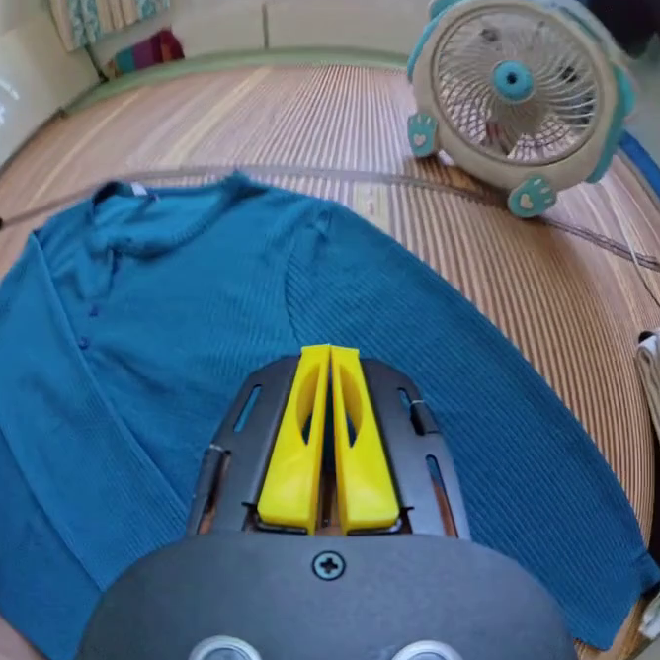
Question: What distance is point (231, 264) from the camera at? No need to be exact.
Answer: Approximately 0.29 meters.

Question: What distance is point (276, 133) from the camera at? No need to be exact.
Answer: Approximately 0.43 meters.

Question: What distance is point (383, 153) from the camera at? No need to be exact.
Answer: Approximately 0.41 meters.

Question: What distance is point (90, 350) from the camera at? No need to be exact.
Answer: Approximately 0.24 meters.

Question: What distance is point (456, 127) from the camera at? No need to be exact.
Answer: Approximately 0.34 meters.

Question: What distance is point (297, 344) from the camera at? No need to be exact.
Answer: Approximately 0.24 meters.

